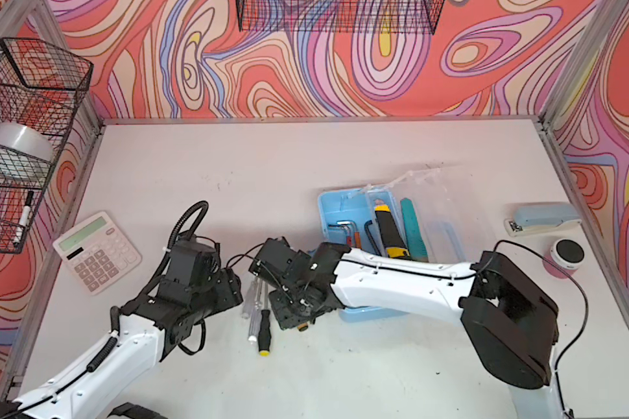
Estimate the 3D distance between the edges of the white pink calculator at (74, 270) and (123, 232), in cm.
11.6
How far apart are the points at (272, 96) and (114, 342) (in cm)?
79.4
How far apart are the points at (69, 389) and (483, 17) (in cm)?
103.9
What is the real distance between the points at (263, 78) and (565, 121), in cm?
78.5
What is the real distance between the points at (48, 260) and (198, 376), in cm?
44.9
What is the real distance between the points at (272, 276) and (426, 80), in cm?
72.9
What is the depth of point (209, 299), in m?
0.755
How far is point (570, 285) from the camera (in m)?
0.526
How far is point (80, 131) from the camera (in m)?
1.219
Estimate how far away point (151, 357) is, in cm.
58.4
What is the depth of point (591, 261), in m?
0.983
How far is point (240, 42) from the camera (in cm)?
111.0
